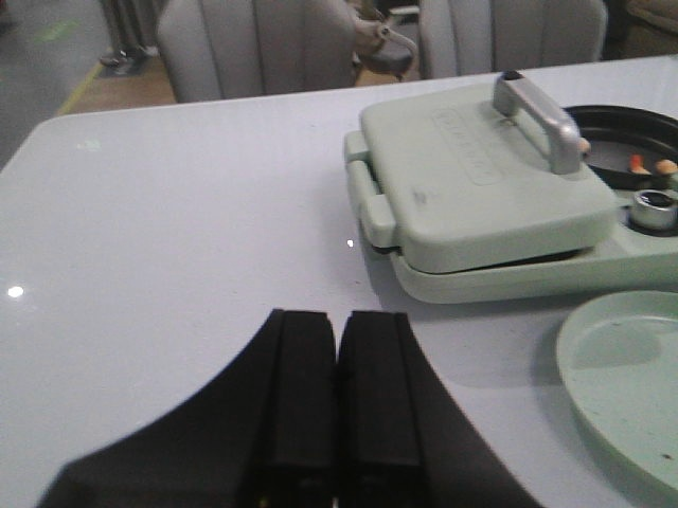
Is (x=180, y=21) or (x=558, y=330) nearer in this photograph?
(x=558, y=330)

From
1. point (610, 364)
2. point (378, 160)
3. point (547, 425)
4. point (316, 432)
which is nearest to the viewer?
point (316, 432)

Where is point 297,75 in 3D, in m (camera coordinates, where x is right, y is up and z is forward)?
(-0.113, 0.411, 1.380)

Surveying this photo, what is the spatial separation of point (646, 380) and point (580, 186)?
148 mm

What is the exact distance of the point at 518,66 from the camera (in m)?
1.36

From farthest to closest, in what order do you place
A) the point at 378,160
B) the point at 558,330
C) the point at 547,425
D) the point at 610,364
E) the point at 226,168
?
1. the point at 226,168
2. the point at 378,160
3. the point at 558,330
4. the point at 610,364
5. the point at 547,425

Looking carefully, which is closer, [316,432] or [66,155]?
[316,432]

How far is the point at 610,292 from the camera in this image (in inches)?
17.35

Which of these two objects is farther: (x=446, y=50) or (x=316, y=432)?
(x=446, y=50)

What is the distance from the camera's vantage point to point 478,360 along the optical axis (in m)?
0.40

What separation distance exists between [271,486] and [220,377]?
2.1cm

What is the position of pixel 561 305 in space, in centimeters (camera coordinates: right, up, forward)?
(19.0, -6.4, 44.7)

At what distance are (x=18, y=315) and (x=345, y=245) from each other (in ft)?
0.99

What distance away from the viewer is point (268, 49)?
1.38m

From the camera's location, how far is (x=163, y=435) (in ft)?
0.23

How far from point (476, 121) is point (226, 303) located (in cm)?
29.0

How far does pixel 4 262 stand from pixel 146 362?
23.2 cm

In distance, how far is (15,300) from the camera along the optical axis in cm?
47.8

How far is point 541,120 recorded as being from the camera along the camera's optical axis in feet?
1.38

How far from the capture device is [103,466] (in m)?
0.06

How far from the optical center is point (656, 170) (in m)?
0.50

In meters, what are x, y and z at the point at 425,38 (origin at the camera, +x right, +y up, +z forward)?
(0.200, 0.450, 1.223)

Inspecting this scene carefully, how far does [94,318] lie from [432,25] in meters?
1.04
